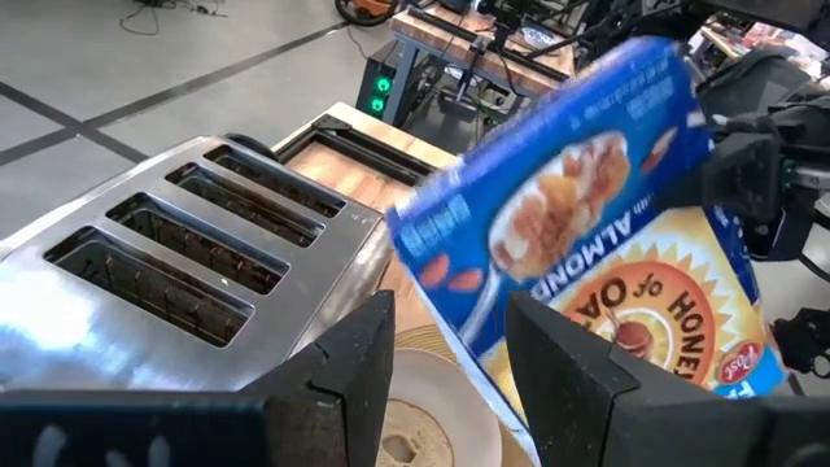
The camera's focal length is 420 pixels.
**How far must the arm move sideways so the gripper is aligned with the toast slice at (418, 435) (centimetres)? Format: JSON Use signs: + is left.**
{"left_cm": 1.1}

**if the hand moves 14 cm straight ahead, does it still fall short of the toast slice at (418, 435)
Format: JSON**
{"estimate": true}

